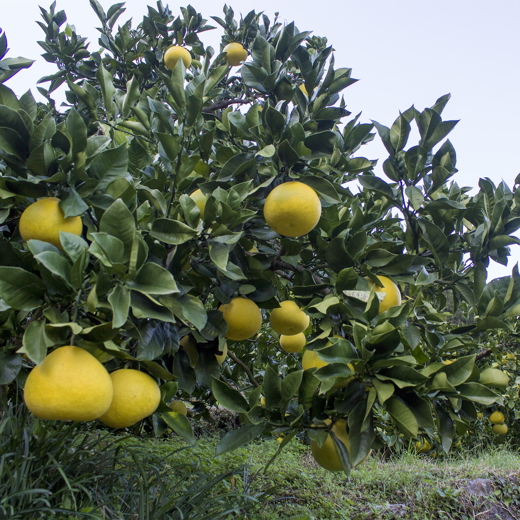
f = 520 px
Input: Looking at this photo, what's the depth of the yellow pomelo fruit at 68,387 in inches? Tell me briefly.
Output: Close to 30.3 inches.
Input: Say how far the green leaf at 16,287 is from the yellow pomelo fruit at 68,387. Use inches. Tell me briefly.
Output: ~7.5 inches
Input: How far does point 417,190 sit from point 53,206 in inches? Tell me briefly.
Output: Looks like 29.0 inches.
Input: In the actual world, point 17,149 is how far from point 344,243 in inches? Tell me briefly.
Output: ~25.8 inches
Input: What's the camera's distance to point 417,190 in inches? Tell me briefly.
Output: Close to 45.5 inches.
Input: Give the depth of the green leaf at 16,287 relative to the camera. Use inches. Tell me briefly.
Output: 32.5 inches or so.
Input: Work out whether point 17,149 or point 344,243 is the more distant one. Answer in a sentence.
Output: I think point 344,243.
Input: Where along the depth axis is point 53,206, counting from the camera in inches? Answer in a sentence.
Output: It's roughly 36.2 inches from the lens.
